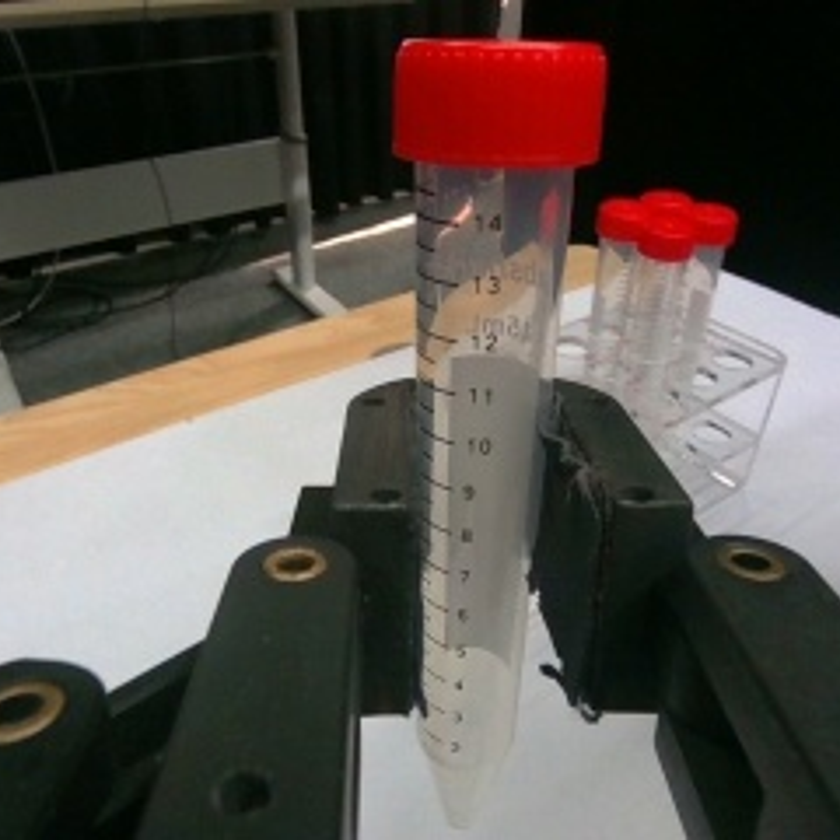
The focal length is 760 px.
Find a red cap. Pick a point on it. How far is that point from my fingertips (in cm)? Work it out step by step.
Where the fingertips would meet: at (470, 472), depth ≈ 11.4 cm
Red cap: at (502, 99), depth ≈ 6.4 cm
Ahead = object depth - fingertip depth = 6.4 - 11.4 = -5.0 cm
Right of the fingertips ≈ -0.2 cm
Down from the fingertips ≈ -3.5 cm
Total distance = √(ahead² + right² + down²) = √((-5.0)² + (-0.2)² + (-3.5)²) = 6.1 cm
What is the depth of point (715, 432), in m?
0.36
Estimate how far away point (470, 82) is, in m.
0.06
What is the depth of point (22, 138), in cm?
170.6
